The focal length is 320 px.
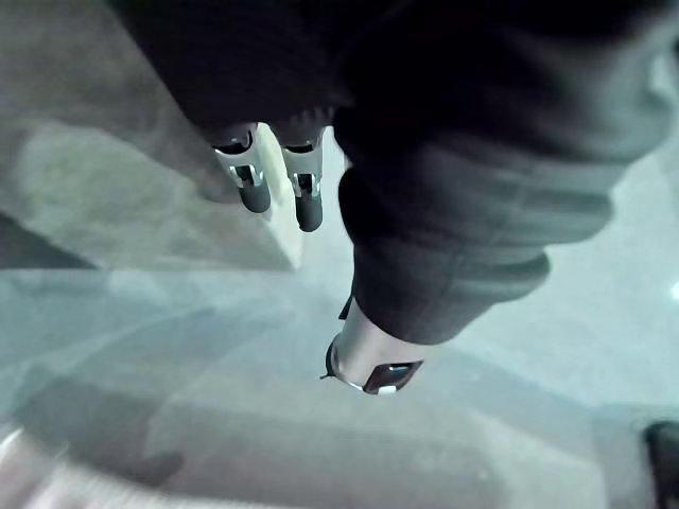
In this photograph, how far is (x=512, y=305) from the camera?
0.189m

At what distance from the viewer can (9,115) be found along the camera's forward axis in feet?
0.405

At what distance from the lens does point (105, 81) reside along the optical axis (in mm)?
104

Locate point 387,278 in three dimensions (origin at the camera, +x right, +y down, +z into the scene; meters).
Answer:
(0.009, 0.003, 0.074)

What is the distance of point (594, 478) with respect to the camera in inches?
7.05

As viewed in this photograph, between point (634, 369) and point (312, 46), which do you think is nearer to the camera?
point (312, 46)

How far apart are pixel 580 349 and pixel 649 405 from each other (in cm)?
5.4

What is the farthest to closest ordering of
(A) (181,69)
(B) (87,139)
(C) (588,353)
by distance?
(C) (588,353) → (B) (87,139) → (A) (181,69)

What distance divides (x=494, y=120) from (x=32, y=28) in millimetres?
132

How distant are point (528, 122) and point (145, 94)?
0.398ft

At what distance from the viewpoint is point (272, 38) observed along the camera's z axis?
0.207 feet

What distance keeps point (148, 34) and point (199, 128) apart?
1.39 inches

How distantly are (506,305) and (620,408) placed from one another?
0.089 meters

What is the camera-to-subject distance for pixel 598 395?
0.174m

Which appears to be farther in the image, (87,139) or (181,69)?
(87,139)

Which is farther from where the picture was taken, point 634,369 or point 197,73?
point 634,369

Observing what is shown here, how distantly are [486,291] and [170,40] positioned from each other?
9.2cm

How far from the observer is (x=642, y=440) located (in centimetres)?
18.1

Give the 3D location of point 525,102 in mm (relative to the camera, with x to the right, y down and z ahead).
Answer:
(23, -22, 42)

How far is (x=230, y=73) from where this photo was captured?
3.23 inches

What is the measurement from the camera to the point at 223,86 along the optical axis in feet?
0.281

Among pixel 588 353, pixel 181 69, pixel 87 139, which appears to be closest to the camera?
pixel 181 69

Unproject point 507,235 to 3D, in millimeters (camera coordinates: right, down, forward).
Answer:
(28, -5, 57)
